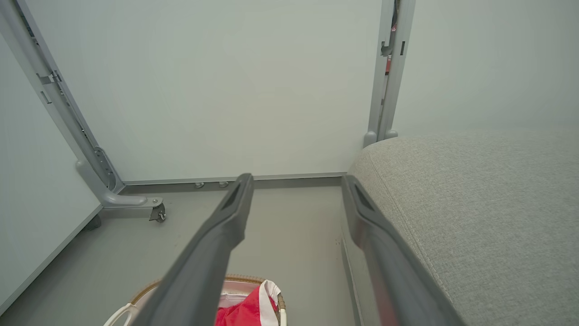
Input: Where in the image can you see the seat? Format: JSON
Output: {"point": [475, 208]}
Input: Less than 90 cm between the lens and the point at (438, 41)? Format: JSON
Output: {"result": true}
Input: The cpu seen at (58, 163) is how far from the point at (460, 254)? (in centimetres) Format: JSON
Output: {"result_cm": null}
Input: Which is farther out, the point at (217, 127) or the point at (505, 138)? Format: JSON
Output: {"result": "point at (217, 127)"}
